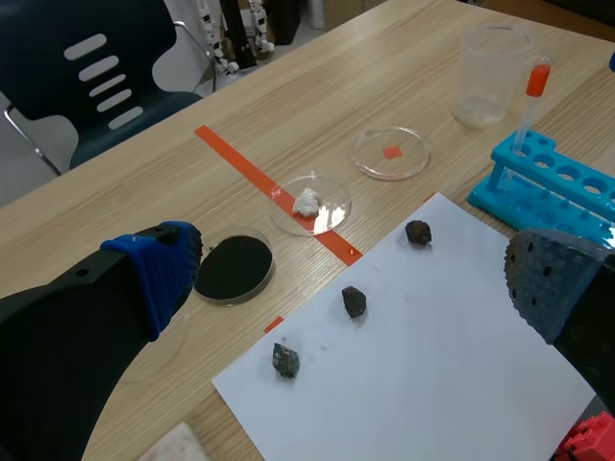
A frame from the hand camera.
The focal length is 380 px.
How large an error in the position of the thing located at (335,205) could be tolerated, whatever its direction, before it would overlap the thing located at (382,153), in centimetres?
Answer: 3
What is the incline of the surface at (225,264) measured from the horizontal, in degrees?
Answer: 3
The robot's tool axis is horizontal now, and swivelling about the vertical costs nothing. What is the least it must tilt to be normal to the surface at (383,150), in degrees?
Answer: 89
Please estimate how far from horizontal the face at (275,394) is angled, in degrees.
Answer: 1
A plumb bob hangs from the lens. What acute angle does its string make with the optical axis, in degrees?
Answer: 39
